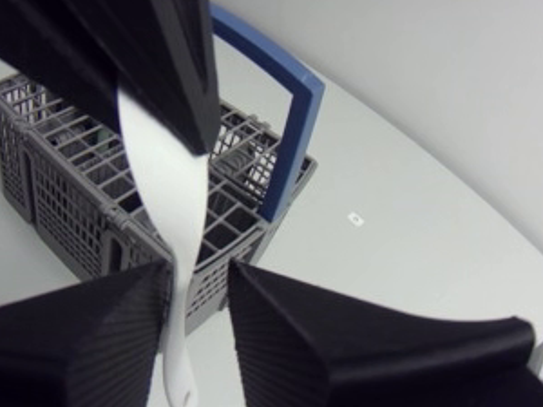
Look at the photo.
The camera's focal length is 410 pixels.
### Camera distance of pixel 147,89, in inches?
2.3 in

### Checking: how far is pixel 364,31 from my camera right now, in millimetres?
651 mm

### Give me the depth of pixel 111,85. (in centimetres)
5.9 cm

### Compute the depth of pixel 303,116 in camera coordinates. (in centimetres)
20.4 cm

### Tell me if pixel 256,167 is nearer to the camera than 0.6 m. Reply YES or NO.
YES

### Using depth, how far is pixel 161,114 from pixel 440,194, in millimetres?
579 mm

